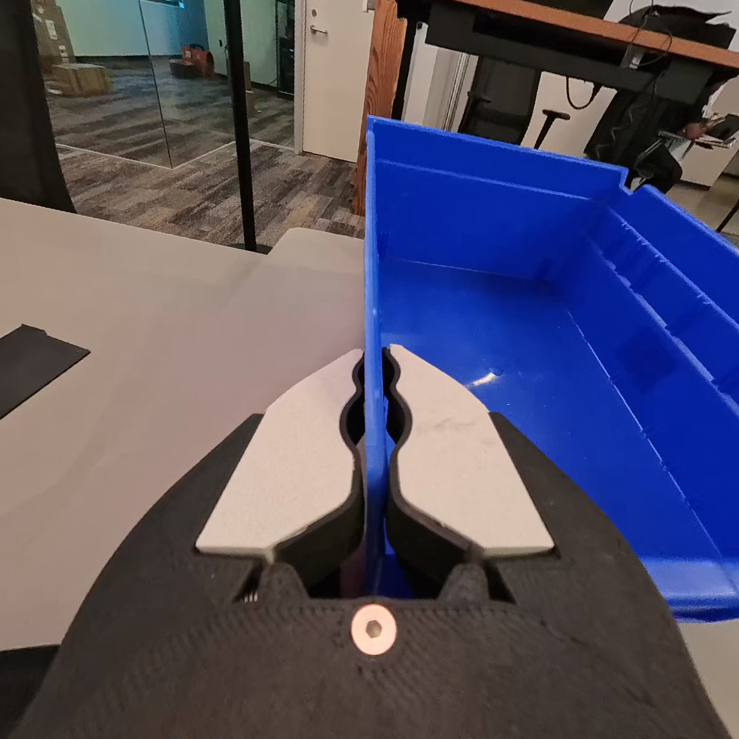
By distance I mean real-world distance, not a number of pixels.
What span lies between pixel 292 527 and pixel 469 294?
284 mm

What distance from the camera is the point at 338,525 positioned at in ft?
0.22

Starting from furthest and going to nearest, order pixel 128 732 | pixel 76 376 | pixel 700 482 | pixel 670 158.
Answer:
pixel 670 158
pixel 76 376
pixel 700 482
pixel 128 732

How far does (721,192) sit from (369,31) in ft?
15.09

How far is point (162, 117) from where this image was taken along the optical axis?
3.50 m

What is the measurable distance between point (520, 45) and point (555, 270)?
130.8 centimetres

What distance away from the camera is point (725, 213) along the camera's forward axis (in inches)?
165.84

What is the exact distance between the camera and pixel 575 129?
3622mm

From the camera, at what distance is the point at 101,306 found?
0.38 metres

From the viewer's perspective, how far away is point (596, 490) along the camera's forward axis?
0.638 ft

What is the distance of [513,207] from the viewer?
0.30m

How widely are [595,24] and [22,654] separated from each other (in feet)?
5.45

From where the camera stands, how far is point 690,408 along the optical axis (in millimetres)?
201

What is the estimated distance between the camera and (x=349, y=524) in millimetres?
70

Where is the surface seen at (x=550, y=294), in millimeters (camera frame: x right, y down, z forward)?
(169, -69, 331)

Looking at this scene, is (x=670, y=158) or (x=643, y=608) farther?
(x=670, y=158)

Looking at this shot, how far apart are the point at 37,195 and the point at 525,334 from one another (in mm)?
859

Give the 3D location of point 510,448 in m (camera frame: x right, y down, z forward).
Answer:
(0.033, 0.019, 0.082)

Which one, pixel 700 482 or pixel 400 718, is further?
pixel 700 482

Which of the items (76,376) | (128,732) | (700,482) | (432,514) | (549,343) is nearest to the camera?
(128,732)

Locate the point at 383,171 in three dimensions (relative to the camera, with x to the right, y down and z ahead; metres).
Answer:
(0.012, -0.152, 0.282)

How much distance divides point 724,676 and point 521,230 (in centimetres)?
31.2
